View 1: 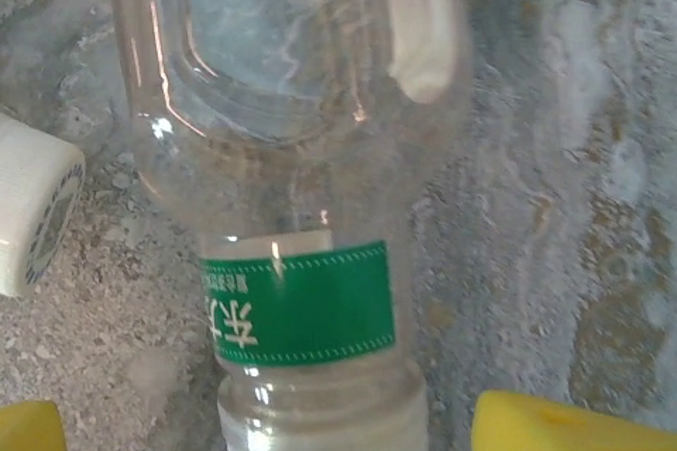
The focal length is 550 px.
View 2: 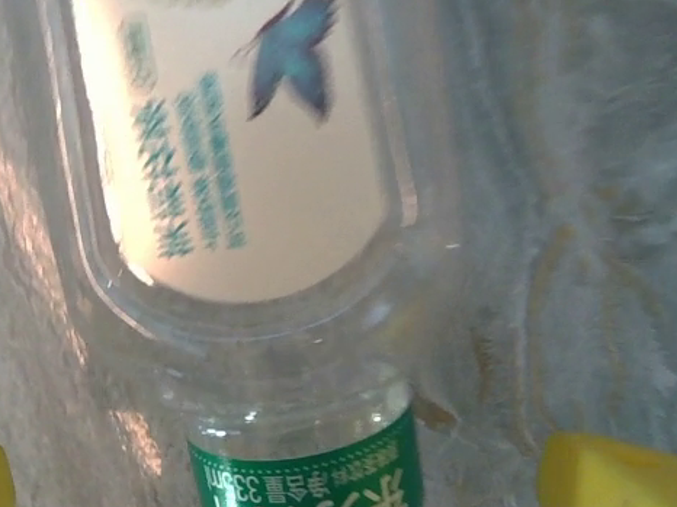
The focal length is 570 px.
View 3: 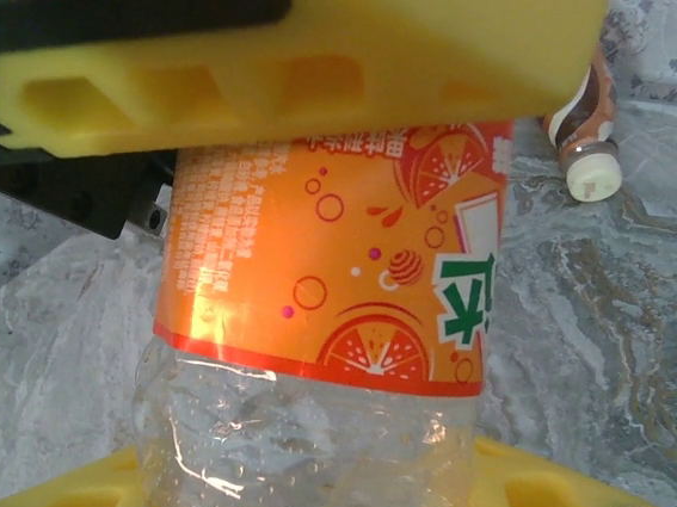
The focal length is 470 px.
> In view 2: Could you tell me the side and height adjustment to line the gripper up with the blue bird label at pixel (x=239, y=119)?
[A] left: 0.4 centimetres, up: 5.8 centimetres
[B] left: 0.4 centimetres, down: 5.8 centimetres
[A] left: 0.4 centimetres, up: 5.8 centimetres
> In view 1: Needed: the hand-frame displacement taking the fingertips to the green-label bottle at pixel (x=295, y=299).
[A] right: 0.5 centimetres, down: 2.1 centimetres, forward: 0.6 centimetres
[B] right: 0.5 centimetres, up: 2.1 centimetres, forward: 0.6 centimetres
[B] right: 0.5 centimetres, up: 2.1 centimetres, forward: 0.6 centimetres
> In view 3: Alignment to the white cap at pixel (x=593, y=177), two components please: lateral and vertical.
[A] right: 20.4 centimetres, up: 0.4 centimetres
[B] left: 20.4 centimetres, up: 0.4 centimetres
[A] right: 20.4 centimetres, up: 0.4 centimetres
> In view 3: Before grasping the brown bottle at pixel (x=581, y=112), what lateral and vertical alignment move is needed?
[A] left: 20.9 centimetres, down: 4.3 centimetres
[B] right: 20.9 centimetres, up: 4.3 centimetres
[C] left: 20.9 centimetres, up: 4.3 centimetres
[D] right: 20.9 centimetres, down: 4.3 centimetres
[B] right: 20.9 centimetres, up: 4.3 centimetres
